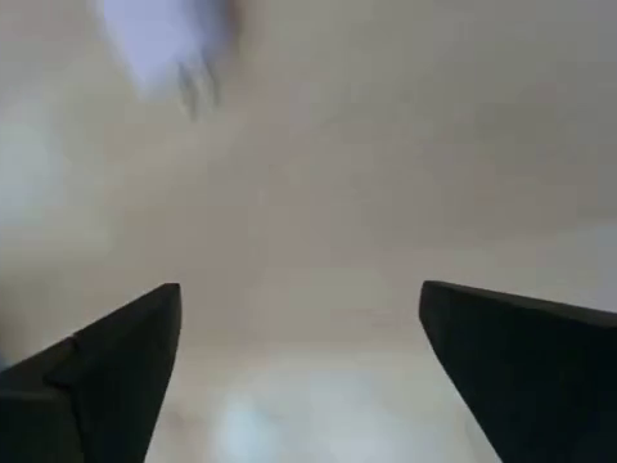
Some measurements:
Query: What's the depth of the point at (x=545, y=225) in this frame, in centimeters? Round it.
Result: Approx. 17cm.
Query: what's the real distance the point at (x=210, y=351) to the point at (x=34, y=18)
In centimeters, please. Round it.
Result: Approx. 21cm.
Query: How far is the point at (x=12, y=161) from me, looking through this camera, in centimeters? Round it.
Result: Approx. 24cm.
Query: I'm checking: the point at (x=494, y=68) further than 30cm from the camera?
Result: No.
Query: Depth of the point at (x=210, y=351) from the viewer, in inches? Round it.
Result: Approx. 11in.
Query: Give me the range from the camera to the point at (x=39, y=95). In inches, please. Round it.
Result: Approx. 8in.
